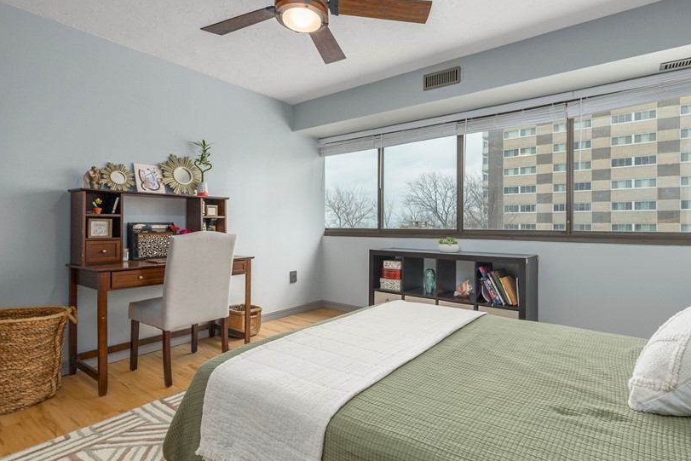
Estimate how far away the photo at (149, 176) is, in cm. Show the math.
Edges: (134, 178), (162, 178)
Actual span ~ 22.6 cm
Span in pixels = 162 - 134 = 28 px
Focal length ~ 360 px
Distance from the camera = focal length * actual span / span in pixels = 360 * 22.6 / 28 = 290.6 cm
